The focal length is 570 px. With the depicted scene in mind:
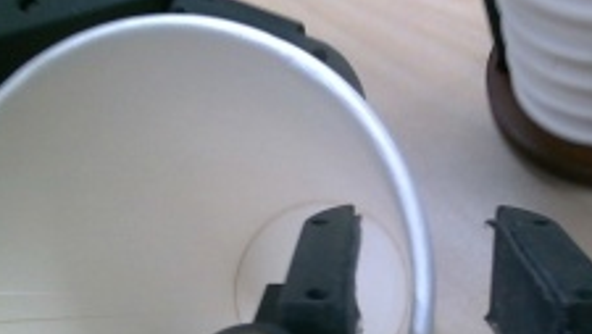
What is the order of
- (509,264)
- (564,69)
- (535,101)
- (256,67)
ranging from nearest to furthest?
(509,264), (256,67), (564,69), (535,101)

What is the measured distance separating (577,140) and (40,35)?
0.165 metres

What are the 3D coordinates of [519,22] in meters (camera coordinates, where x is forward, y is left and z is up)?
(0.179, -0.072, 0.046)

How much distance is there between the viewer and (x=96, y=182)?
0.130m

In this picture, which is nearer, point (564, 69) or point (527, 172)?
point (564, 69)

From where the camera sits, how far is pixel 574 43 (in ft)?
0.530

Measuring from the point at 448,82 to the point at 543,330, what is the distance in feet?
0.625

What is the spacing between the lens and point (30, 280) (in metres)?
0.127

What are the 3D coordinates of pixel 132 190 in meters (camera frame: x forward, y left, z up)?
(0.137, 0.037, -0.006)

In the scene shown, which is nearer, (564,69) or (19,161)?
(19,161)

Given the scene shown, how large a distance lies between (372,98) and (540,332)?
19.8 centimetres

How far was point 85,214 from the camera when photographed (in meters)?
0.132

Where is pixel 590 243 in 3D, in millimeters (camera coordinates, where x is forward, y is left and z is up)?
(181, -100, -26)

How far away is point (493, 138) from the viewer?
223 millimetres

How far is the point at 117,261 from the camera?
0.427ft

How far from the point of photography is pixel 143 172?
0.443ft

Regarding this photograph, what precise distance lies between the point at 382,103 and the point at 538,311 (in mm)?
190

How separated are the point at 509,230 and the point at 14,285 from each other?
10.0 centimetres

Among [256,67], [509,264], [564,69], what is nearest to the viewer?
[509,264]

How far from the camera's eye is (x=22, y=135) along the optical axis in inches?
4.57

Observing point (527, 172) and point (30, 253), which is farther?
point (527, 172)

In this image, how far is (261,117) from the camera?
0.409 feet

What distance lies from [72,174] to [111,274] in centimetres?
2.3
